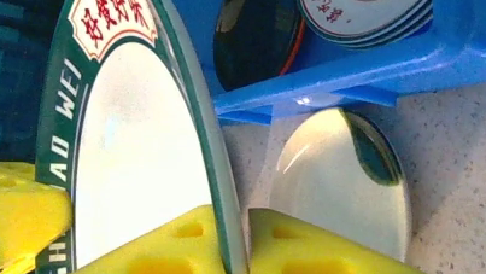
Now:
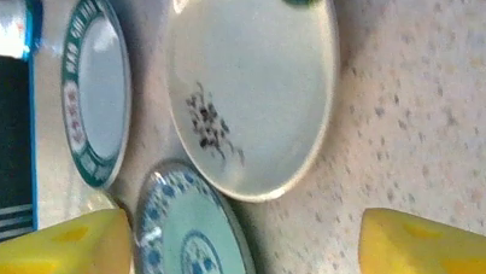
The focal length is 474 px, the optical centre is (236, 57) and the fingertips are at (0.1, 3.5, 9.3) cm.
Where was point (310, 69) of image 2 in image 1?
[388, 230]
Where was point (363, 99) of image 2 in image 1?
[427, 261]
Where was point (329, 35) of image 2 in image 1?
[404, 210]
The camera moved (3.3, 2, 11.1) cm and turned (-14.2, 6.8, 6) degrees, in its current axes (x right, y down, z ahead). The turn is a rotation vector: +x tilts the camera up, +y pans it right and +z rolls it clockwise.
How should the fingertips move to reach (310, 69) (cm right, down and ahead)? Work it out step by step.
In image 1: (388, 230)
Lens distortion: small
Corrected for the turn = (388, 230) rotated by (14.2, -6.8, -6) degrees = (332, 90)
Shift in x = 332 - 310 = 22 px
Pixels from centre = 332 - 236 = 96 px
Depth = (focal length × move right - pixels from centre × move ahead) / shift = (474 × 3.3 - 96 × 11.1) / 22 = (1564.2 - 1065.6) / 22 = 498.6 / 22 = 22.7 cm
Right of the camera = (x - centre x) × depth / focal length = (310 - 236) × 22.7 / 474 = 3.5 cm
Down from the camera = (y - centre y) × depth / focal length = (69 - 57) × 22.7 / 474 = 0.6 cm
Offset = (right, down, depth) - fingertips = (3.5, 0.6, 22.7) - (0.1, 3.5, 9.3) = (3.4, -2.9, 13.4) cm
Would the fingertips close on that exact spot? no
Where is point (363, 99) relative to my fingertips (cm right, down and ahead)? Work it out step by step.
In image 1: (427, 261)
Lens distortion: small, but the parallax is too slight for a reliable depth
Depth ≈ 20.4 cm
Right of the camera = (x - centre x) × depth / focal length = (363 - 236) × 20.4 / 474 = 5.5 cm
Down from the camera = (y - centre y) × depth / focal length = (99 - 57) × 20.4 / 474 = 1.8 cm
Offset = (right, down, depth) - fingertips = (5.5, 1.8, 20.4) - (0.1, 3.5, 9.3) = (5.4, -1.7, 11.1) cm
Would the fingertips close on that exact spot? no
